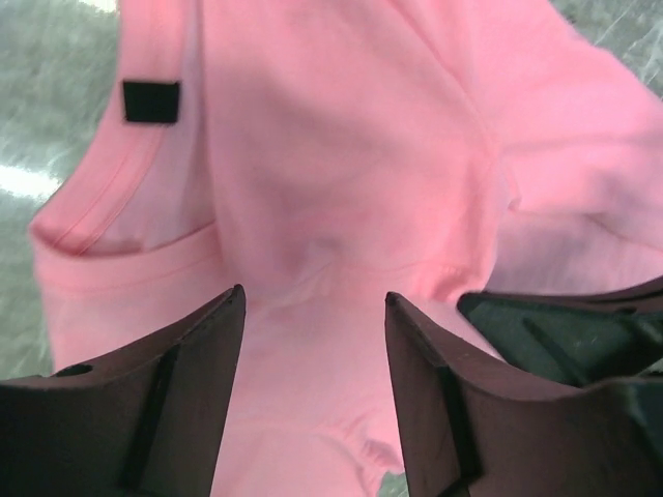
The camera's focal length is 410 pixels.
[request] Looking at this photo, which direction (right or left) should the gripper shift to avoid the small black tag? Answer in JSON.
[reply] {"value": "right"}
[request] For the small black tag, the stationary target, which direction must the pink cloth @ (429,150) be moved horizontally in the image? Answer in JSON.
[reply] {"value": "left"}
